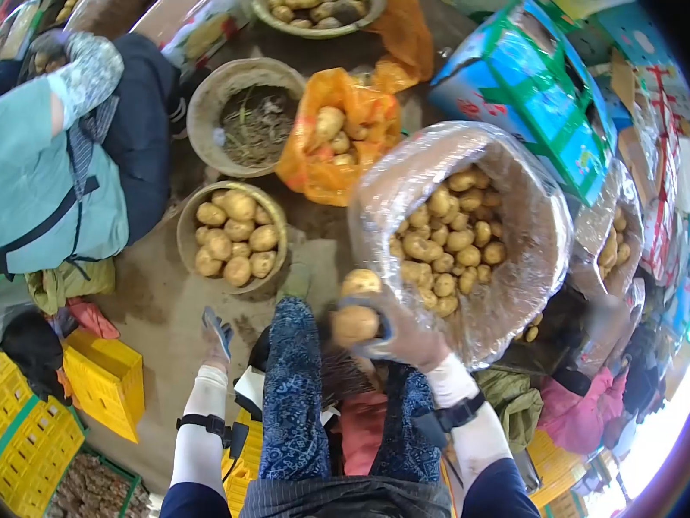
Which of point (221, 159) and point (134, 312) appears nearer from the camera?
point (221, 159)

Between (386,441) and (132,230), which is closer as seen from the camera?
(132,230)

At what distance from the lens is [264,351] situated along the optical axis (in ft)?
2.586

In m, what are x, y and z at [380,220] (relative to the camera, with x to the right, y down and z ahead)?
(0.060, -0.065, 0.443)

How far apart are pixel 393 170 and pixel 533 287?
48.3cm

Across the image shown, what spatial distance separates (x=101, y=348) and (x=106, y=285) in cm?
33.2

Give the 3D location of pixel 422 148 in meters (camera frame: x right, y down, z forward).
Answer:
(0.146, -0.200, 0.444)

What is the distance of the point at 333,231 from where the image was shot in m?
0.803

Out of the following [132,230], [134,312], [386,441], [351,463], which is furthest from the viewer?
[134,312]

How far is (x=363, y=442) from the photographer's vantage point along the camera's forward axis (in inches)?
29.95

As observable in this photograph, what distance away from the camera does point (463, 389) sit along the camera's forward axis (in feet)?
0.994

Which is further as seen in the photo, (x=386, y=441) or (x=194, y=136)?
(x=386, y=441)

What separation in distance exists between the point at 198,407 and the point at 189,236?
39.2cm

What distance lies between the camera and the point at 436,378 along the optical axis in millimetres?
326

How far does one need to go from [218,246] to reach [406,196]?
386mm

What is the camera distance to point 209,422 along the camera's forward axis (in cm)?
31.8

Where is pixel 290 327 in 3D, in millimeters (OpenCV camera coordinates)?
(-153, 196, 731)

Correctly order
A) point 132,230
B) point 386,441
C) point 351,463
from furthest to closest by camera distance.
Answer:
point 351,463 → point 386,441 → point 132,230

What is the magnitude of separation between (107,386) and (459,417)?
3.669 feet

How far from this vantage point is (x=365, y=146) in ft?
1.889

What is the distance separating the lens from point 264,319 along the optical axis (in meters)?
0.869

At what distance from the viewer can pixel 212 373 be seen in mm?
403

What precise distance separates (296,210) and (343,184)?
233 millimetres
